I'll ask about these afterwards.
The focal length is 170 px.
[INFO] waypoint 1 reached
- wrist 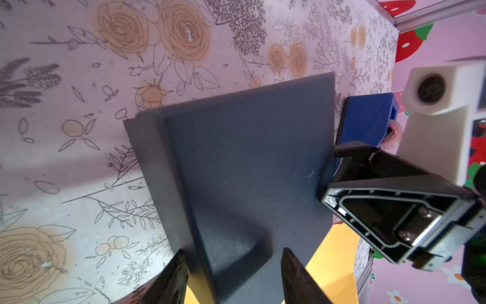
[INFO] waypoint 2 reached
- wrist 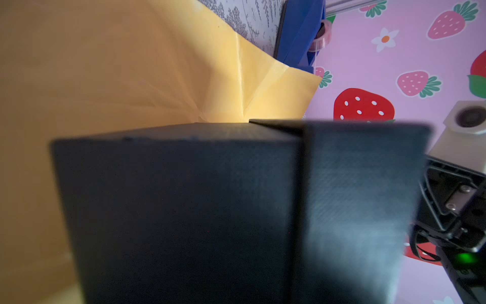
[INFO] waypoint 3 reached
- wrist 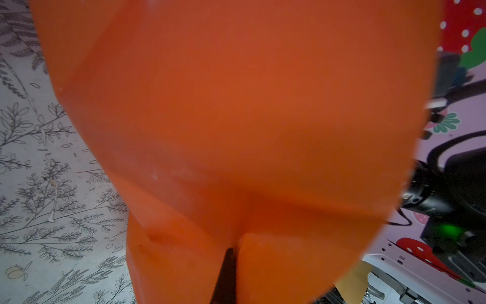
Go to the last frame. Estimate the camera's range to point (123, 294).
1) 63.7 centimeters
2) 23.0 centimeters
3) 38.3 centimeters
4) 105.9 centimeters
2)
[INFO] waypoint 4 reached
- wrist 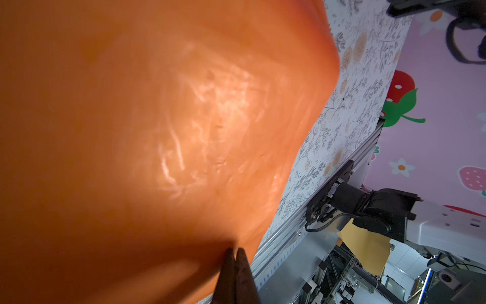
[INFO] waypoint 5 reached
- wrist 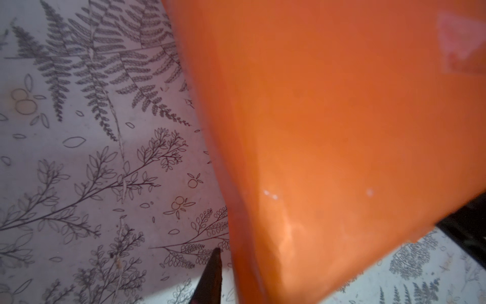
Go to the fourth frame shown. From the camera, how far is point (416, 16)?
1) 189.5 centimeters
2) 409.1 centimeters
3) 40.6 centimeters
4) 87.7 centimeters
3)
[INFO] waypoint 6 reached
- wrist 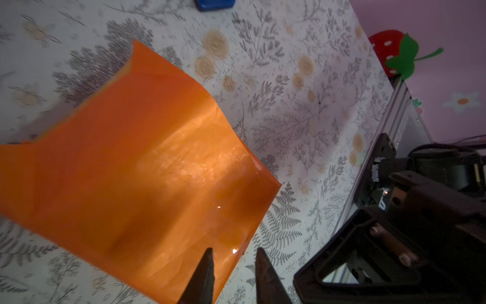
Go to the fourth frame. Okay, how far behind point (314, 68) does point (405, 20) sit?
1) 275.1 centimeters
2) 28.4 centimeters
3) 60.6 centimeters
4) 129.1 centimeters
2)
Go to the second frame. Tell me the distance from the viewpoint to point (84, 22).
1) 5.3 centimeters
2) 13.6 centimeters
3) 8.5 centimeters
3)
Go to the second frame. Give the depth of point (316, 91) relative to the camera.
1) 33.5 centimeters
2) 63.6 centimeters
2)
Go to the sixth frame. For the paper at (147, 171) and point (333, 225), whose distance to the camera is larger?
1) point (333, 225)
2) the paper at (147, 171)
1)
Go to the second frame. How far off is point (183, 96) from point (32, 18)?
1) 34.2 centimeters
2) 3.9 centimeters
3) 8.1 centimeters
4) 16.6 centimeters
3)
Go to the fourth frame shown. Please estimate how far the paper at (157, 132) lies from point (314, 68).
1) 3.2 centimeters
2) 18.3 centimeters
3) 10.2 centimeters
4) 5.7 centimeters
4)
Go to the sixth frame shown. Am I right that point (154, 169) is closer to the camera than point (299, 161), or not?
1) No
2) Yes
2)
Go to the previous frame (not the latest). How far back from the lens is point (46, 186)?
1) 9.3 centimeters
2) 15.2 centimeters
1)
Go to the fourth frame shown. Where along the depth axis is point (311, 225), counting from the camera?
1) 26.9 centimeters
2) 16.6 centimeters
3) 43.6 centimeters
3)
